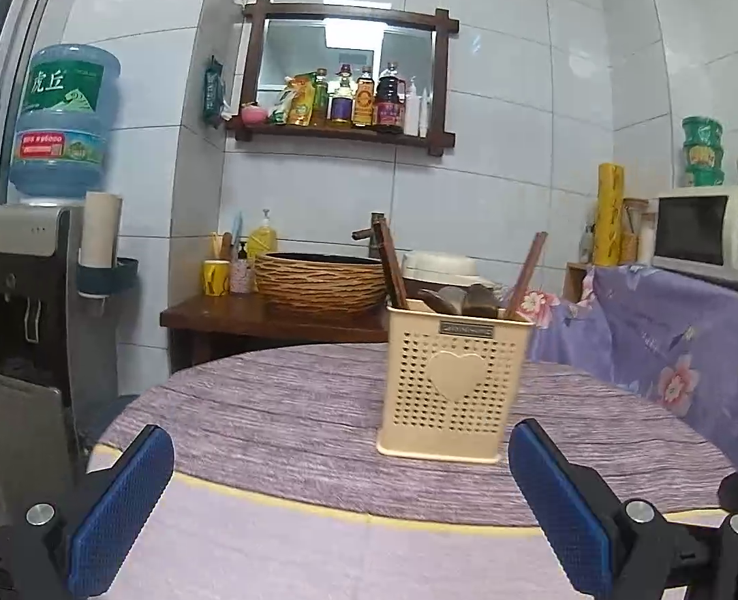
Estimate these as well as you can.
[INFO] lens-to-surface at x=128, y=61 distance: 35 inches
[INFO] the surface at x=587, y=366 z distance from camera: 39 inches
[INFO] less depth (the surface at x=578, y=551 vs the surface at x=130, y=176): the surface at x=578, y=551
[INFO] the surface at x=582, y=157 distance to camera: 56 inches
